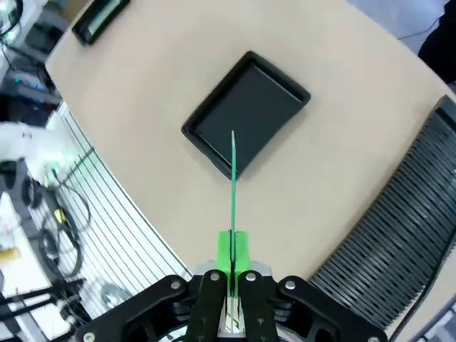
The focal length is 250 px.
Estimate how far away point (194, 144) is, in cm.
43.4
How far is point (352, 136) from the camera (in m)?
0.389
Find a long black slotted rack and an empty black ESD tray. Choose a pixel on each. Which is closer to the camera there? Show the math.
Long black slotted rack: at (399, 236), depth ≈ 34.5 cm
Empty black ESD tray: at (246, 115), depth ≈ 43.8 cm
Comparison: 34.5 < 43.8
Answer: long black slotted rack
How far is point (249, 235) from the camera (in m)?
0.435
